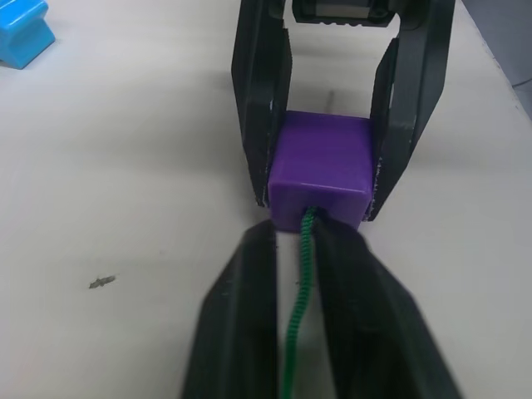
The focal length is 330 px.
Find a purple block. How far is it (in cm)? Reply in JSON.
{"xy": [322, 161], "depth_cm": 9.2}
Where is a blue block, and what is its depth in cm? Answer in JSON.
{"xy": [27, 35], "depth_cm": 15.0}
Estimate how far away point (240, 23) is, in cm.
9.7
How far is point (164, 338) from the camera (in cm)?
8.8
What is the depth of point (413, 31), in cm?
8.8
